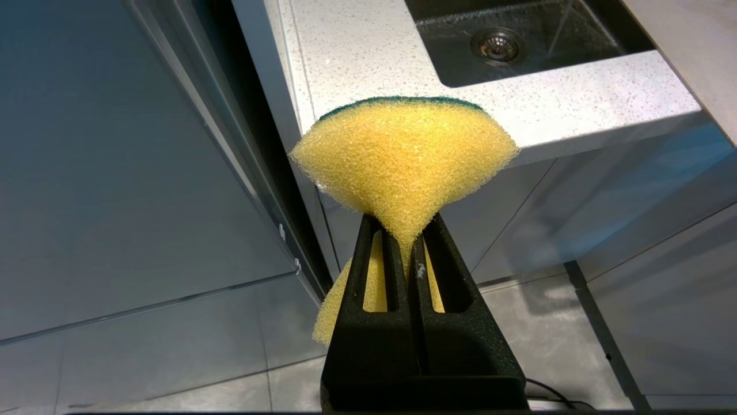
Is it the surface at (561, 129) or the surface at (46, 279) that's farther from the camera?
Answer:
surface at (561, 129)
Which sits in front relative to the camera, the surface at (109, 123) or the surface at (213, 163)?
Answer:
surface at (109, 123)
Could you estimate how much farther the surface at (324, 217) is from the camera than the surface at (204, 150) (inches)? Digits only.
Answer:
10.2
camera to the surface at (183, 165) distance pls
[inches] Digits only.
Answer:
7.9
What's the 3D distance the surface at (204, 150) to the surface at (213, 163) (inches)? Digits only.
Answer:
0.5
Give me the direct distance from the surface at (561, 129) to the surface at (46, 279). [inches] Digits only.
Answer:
19.6
